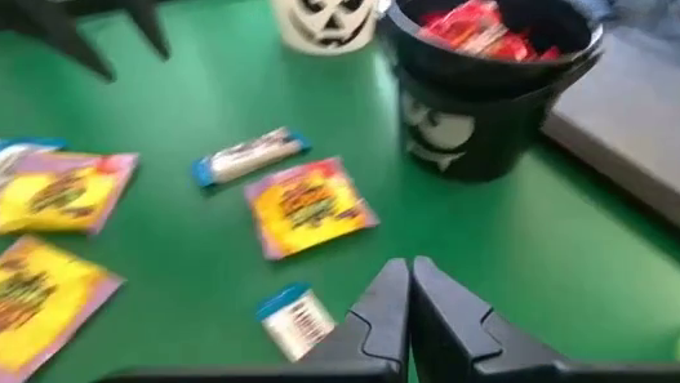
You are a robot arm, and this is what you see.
Q: Need to know if the spot at pixel <672, 22> is further from the camera than the spot at pixel <260, 304>.
A: Yes
Q: Need to know if the spot at pixel <577, 308> is further from the camera than the spot at pixel <401, 298>.
A: Yes
Q: Need to know if the spot at pixel <669, 230> is further from the camera than the spot at pixel <583, 151>.
A: No
Q: Is distance camera to the spot at pixel <454, 163> smaller than 7 inches?
A: No
